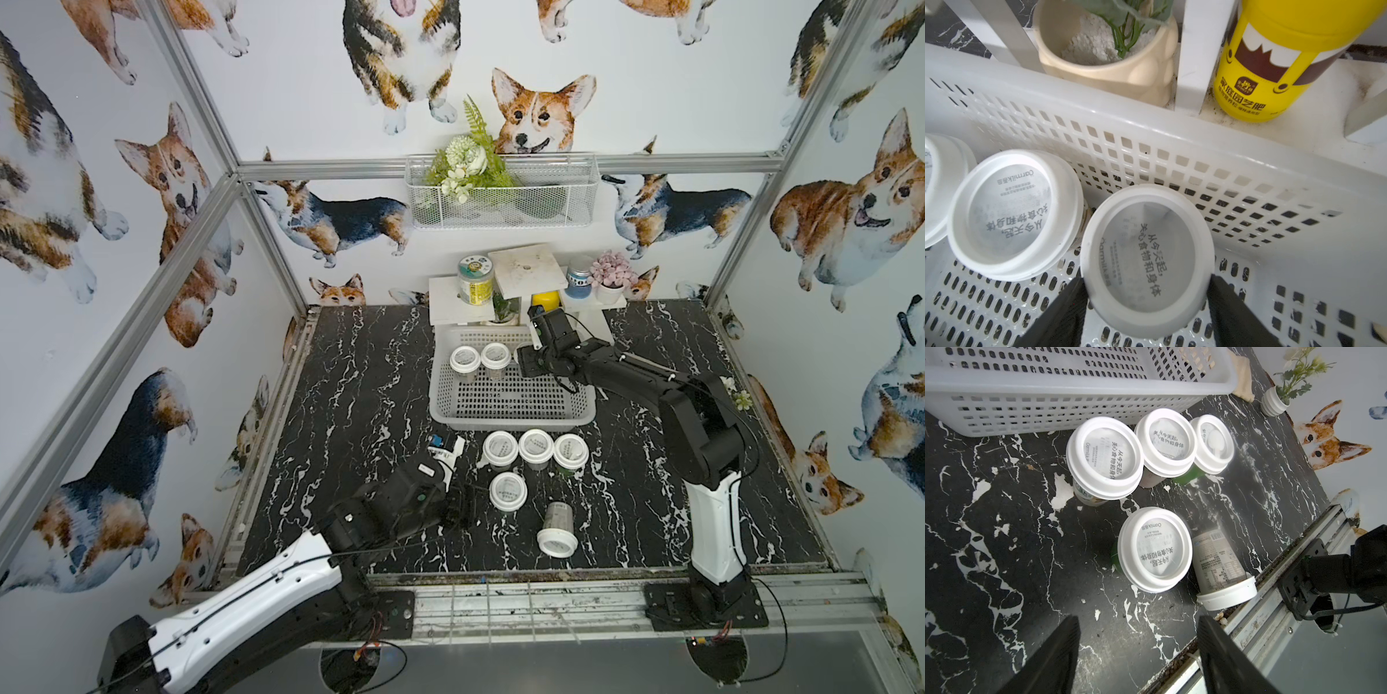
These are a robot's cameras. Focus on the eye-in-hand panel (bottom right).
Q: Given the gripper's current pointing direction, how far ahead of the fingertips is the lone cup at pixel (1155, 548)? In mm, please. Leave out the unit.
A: 84
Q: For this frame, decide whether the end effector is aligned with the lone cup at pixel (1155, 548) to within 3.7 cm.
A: yes
